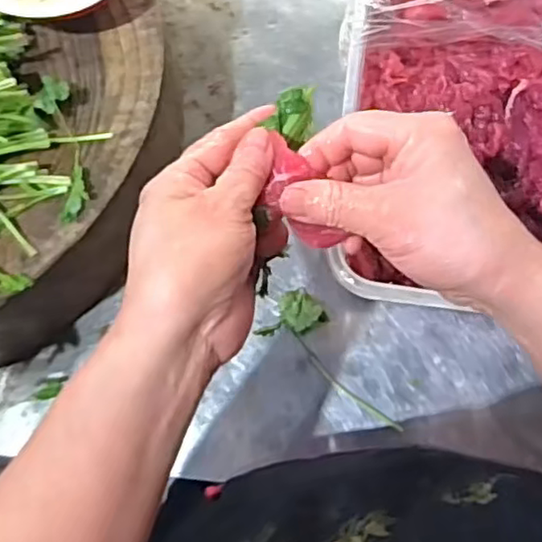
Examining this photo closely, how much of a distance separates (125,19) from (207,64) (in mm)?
120

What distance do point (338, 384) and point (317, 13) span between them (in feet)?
1.067

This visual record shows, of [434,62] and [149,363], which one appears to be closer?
[149,363]

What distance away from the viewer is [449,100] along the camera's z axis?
0.472 metres

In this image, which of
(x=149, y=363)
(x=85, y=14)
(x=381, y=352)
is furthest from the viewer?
(x=381, y=352)

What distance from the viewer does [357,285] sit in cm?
40.8

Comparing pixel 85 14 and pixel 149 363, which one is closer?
pixel 149 363

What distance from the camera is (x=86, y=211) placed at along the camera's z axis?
16.53 inches

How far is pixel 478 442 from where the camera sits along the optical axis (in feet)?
1.573

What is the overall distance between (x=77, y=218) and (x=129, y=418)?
18.2 centimetres

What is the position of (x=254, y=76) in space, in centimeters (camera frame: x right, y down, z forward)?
(-1.4, -17.5, 55.7)

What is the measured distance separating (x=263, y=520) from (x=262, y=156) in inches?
6.93

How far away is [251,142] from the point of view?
324mm

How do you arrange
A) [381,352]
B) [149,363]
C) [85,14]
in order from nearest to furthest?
[149,363]
[85,14]
[381,352]

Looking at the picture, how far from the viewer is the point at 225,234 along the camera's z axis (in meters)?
0.287

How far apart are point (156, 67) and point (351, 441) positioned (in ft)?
0.977

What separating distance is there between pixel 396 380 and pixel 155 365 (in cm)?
26.3

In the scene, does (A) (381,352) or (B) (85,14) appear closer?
(B) (85,14)

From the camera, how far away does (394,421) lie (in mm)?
487

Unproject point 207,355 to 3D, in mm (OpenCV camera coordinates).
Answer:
(-26, 33, 292)

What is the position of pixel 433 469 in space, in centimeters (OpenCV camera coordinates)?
(8.0, 9.3, 33.2)

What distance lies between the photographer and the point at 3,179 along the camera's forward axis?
1.363ft

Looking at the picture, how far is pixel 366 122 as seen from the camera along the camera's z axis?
0.981ft
